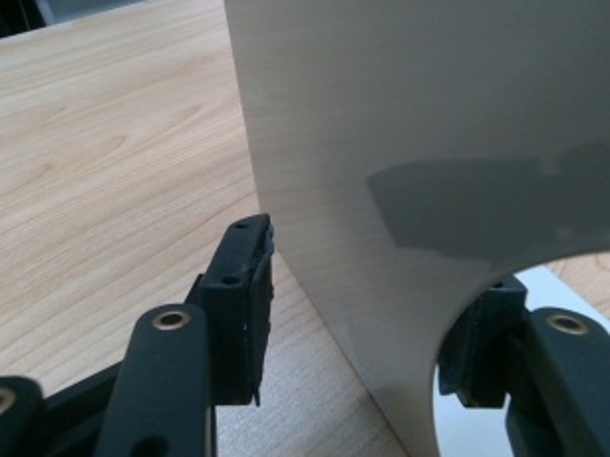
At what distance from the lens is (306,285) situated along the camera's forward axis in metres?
0.16

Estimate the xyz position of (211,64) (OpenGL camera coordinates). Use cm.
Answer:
(-6.8, 11.9, -31.3)

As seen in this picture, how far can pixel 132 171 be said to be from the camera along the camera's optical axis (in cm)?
22.4

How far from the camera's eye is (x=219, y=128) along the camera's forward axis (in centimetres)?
25.0

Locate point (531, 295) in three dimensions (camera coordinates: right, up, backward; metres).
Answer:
(0.082, -0.024, -0.157)

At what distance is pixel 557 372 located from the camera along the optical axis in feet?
0.20

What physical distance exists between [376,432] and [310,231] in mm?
62

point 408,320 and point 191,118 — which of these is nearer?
point 408,320

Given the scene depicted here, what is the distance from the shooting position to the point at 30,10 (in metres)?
1.41

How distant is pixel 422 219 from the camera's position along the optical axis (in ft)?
0.23

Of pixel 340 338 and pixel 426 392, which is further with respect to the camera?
pixel 340 338

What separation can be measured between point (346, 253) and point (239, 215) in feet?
0.34

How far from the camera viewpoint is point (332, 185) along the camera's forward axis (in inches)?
3.70

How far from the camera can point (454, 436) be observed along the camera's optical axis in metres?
0.10

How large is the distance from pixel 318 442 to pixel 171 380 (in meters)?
0.08

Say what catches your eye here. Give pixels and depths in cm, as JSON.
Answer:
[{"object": "broad grey sheet", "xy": [475, 138], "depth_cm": 5.5}]

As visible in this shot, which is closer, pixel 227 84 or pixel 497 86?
pixel 497 86

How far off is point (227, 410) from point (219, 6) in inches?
15.14
